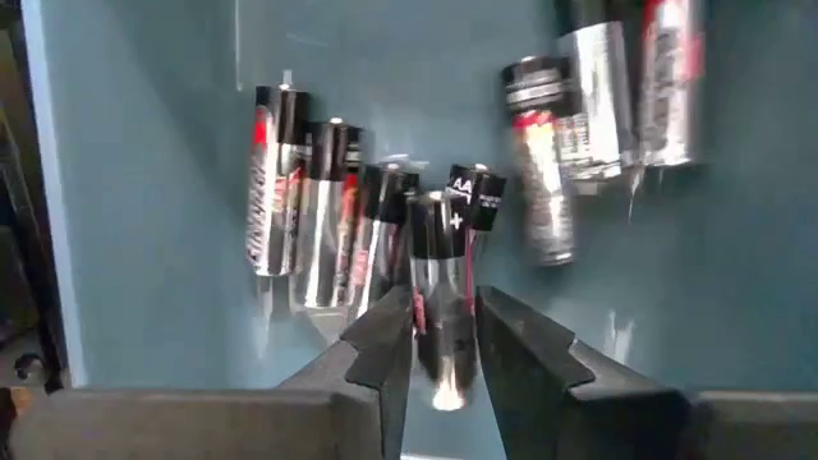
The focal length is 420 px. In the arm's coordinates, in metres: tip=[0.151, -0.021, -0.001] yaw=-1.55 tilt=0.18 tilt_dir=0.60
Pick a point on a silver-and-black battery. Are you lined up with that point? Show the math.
Silver-and-black battery: pixel (439, 208)
Spot straight below the gripper: (449, 305)
Error right in the image: about -0.003 m
Error up in the image: about 0.027 m
Image right, in the arm's axes = (cos(yaw), sin(yaw)) = (cos(-1.55), sin(-1.55)) = (0.021, -1.000)
Image up, in the arm's axes = (-sin(yaw), cos(yaw)) = (1.000, 0.021)
Move = error right * image right + error up * image up = -0.003 * (0.021, -1.000) + 0.027 * (1.000, 0.021) = (0.027, 0.004) m
New position = tip + move = (0.151, -0.021) + (0.027, 0.004) = (0.178, -0.017) m
Distance to move = sqrt(0.027^2 + 0.004^2) = 0.027 m
Lined up (within 0.02 m)? 0.027 >= 0.02, so no
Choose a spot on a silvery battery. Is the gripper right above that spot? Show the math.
Silvery battery: pixel (283, 104)
Spot straight below the gripper: (449, 305)
Error right in the image: about -0.043 m
Error up in the image: about 0.053 m
Image right, in the arm's axes = (cos(yaw), sin(yaw)) = (cos(-1.55), sin(-1.55)) = (0.021, -1.000)
Image up, in the arm's axes = (-sin(yaw), cos(yaw)) = (1.000, 0.021)
Move = error right * image right + error up * image up = -0.043 * (0.021, -1.000) + 0.053 * (1.000, 0.021) = (0.052, 0.044) m
New position = tip + move = (0.151, -0.021) + (0.052, 0.044) = (0.203, 0.023) m
Distance to move = sqrt(0.052^2 + 0.044^2) = 0.068 m
Lined up (within 0.02 m)? 0.068 >= 0.02, so no
